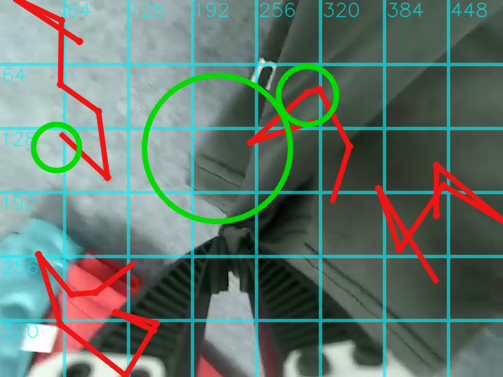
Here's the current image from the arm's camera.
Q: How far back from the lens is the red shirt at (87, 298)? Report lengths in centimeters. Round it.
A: 19 cm
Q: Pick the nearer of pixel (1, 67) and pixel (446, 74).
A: pixel (446, 74)
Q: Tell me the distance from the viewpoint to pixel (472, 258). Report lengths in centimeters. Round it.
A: 19 cm
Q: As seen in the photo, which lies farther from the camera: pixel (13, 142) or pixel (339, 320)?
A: pixel (13, 142)
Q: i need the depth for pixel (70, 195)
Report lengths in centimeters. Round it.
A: 24 cm
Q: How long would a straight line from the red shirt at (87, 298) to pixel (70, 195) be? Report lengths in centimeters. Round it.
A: 8 cm
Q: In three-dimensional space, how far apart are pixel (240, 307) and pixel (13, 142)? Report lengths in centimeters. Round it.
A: 18 cm
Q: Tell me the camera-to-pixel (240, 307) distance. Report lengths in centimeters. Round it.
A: 23 cm
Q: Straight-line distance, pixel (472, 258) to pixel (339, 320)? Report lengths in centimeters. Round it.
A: 14 cm
